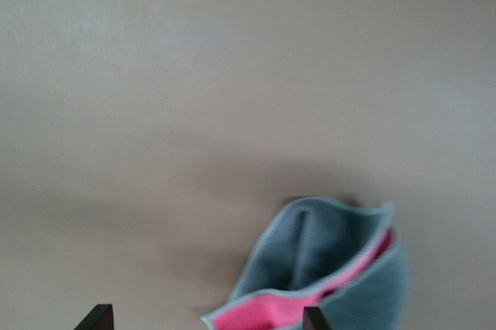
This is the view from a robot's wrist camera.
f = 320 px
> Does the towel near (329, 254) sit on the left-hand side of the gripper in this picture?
No
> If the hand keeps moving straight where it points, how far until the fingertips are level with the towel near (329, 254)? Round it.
12 centimeters
